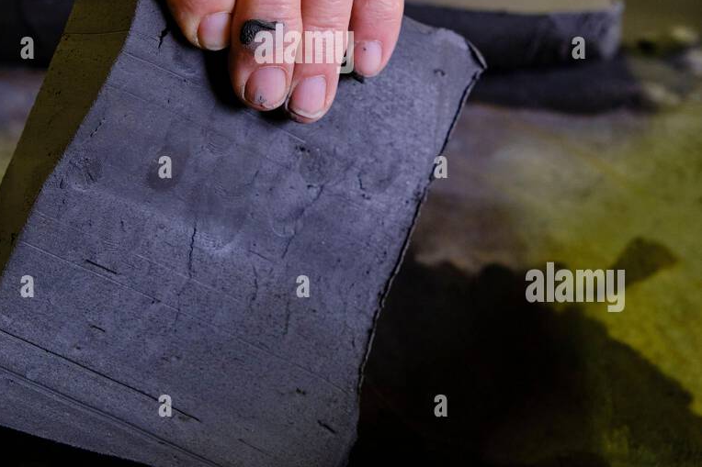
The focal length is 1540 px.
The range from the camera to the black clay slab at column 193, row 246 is 51.6cm.
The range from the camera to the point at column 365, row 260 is 54.3cm.
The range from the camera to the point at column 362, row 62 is 52.4cm.
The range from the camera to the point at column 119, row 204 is 50.4cm.
